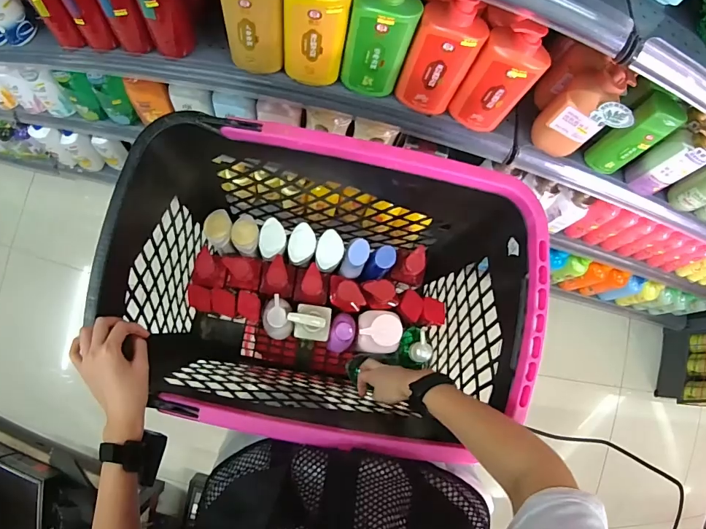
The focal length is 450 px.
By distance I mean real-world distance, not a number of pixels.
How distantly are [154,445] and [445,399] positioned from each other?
0.350m

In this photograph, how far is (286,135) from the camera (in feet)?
1.774

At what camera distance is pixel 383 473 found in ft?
1.418

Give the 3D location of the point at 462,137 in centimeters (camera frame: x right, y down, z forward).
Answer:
(19.0, -21.8, 73.2)

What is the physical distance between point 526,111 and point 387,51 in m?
0.303

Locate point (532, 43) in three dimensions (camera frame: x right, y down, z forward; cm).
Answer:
(23.0, -27.9, 48.4)

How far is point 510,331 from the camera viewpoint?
59.2cm

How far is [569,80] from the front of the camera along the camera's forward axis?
0.595 meters

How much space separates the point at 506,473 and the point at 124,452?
39.3 cm

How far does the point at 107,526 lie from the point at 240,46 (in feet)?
2.122

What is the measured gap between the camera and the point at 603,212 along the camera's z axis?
0.891m

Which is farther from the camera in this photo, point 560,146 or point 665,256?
point 665,256

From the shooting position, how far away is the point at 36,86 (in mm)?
792

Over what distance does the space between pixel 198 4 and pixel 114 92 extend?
13.75 inches

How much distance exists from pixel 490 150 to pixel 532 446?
51.8cm

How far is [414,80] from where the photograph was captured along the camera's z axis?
0.612m

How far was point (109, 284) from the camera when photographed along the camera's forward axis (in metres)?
0.501

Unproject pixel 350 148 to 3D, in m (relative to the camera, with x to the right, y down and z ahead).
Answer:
(-0.002, -0.145, 0.548)

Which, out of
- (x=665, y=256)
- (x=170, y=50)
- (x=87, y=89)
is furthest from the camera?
(x=665, y=256)

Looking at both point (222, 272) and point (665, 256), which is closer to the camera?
point (222, 272)

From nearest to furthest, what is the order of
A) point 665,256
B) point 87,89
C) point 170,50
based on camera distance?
point 170,50
point 87,89
point 665,256

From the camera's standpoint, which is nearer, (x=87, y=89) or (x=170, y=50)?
(x=170, y=50)

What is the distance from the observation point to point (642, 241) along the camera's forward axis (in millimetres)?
932
